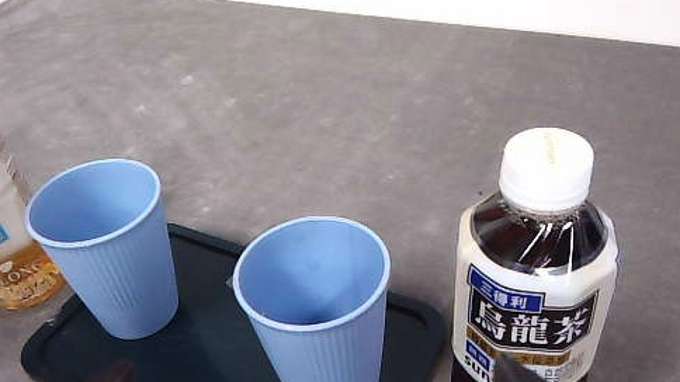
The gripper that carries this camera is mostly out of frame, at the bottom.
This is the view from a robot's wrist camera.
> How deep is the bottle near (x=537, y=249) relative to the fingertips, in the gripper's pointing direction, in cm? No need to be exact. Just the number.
11
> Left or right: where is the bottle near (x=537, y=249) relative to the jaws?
right
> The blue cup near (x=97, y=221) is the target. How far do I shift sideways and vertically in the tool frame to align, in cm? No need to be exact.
left by 15 / down by 8
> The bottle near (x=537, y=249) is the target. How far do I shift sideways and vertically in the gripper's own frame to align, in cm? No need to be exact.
right by 8 / down by 2
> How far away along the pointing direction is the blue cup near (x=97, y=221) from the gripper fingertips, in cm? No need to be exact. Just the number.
30
